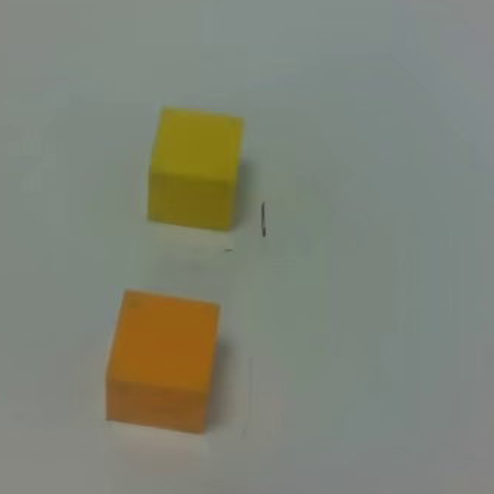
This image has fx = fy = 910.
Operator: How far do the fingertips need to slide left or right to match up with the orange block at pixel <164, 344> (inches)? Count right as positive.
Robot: -0.4
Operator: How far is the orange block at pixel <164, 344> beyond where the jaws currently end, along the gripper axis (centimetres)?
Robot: 21.9
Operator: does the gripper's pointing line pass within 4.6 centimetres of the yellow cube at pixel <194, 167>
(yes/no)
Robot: No.
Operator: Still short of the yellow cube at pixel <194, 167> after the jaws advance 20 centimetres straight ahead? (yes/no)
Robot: Yes.
